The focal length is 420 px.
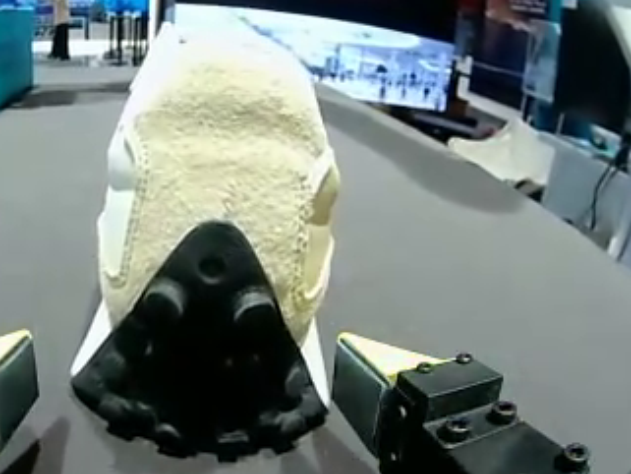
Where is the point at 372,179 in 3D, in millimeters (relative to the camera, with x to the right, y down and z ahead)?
(54, -51, 383)

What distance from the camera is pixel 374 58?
254.9cm

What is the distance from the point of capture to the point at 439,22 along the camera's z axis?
8.503 feet

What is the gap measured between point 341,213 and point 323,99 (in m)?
0.47

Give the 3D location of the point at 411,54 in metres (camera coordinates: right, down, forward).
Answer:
(0.724, -1.216, 2.641)

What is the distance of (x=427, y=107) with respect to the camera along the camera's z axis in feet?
9.62

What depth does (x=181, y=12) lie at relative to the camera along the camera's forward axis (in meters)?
1.99

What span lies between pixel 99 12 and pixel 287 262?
238.11 inches

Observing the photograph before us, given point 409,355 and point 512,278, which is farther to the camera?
point 512,278

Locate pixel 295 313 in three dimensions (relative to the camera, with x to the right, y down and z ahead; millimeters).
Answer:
(-5, 20, 107)

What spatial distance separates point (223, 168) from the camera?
9.2 centimetres

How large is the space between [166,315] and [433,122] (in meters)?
3.38

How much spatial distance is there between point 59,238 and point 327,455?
0.18 meters

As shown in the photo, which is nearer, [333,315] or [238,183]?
[238,183]

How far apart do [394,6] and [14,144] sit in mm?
2660

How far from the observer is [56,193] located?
24.9cm

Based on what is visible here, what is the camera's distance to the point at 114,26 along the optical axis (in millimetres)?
4669

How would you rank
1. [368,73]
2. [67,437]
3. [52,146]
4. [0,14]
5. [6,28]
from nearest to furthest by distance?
[67,437] < [52,146] < [0,14] < [6,28] < [368,73]

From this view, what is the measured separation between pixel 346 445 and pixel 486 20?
5933mm

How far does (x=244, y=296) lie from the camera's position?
88mm

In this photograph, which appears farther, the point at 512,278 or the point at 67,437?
the point at 512,278

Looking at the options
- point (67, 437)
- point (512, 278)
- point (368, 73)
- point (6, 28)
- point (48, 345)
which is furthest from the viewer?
point (368, 73)

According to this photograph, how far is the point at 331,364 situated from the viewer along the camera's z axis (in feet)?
0.56
